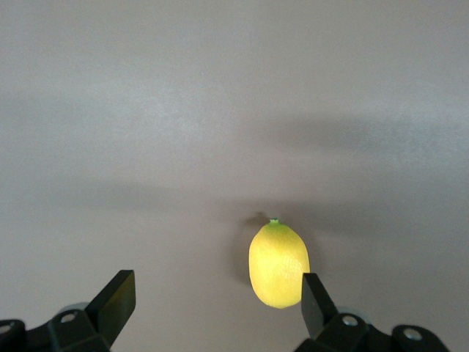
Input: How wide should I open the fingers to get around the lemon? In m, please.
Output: 0.059 m.
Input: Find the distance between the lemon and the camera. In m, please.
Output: 0.272 m.
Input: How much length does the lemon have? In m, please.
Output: 0.085 m.
